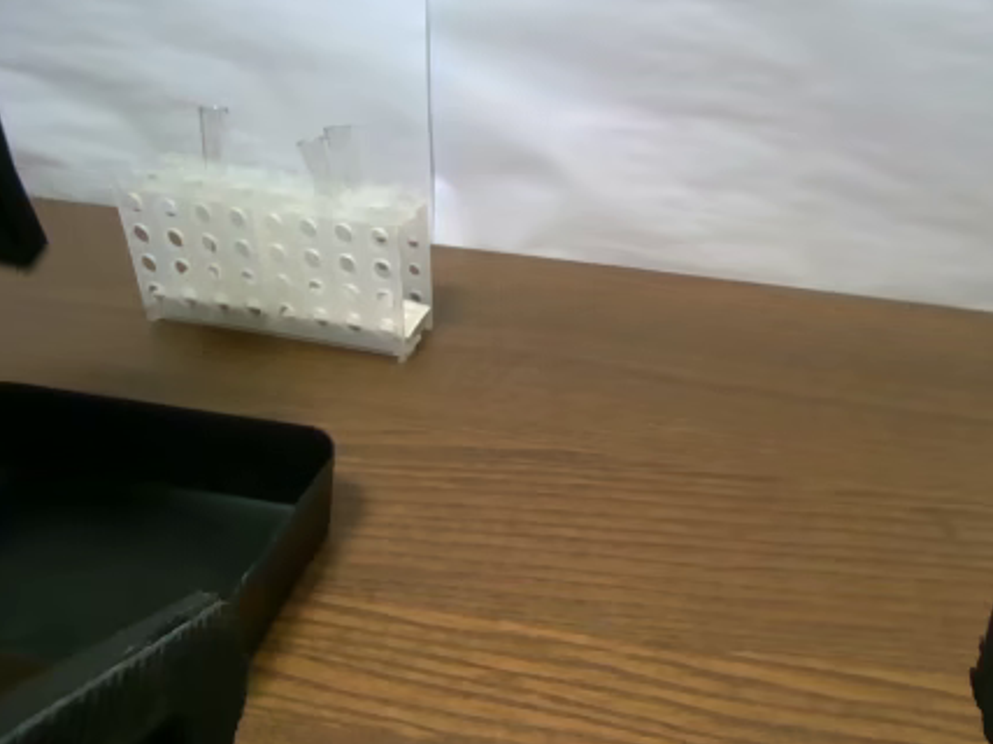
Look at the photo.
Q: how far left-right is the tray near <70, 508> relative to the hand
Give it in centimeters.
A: 25.3 cm left
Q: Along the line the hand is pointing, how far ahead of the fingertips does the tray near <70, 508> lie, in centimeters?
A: 20.9 cm
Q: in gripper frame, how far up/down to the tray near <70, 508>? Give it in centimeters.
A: 13.2 cm down
